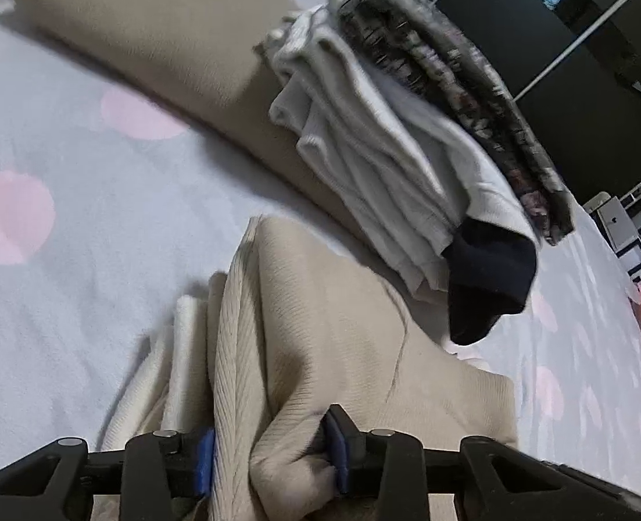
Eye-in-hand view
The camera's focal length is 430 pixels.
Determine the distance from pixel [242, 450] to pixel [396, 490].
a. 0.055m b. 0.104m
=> a.
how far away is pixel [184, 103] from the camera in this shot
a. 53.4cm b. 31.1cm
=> b.
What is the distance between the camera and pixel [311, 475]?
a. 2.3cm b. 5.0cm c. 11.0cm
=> c.
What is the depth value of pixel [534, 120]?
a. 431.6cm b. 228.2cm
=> b.
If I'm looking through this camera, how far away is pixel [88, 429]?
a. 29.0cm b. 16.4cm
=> b.
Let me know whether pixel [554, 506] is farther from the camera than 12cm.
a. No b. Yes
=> a.
